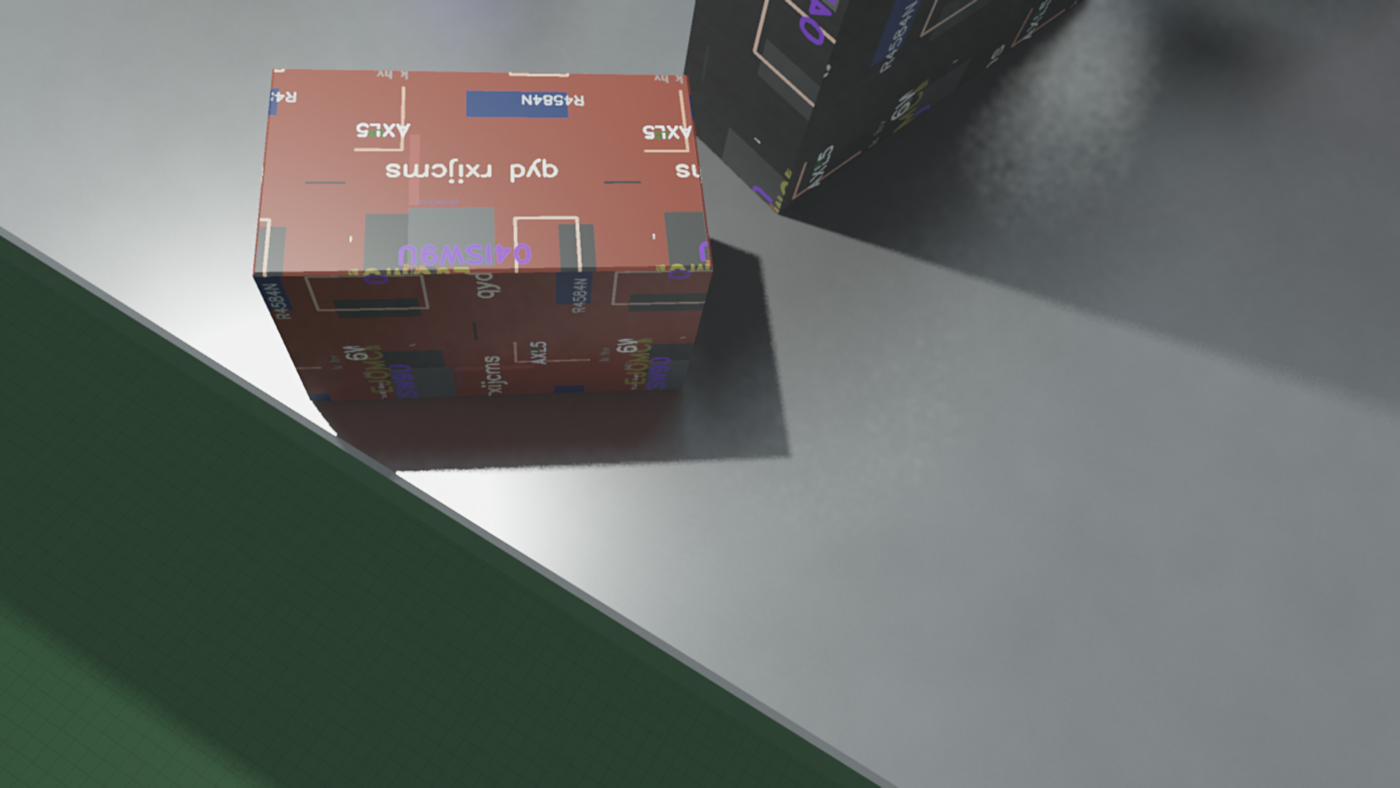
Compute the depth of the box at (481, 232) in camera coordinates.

~26.7 centimeters.

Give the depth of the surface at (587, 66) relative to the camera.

~39.1 centimeters.

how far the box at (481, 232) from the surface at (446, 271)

~1.4 centimeters.

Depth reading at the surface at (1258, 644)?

~32.3 centimeters.

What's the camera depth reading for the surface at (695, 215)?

~27.8 centimeters.

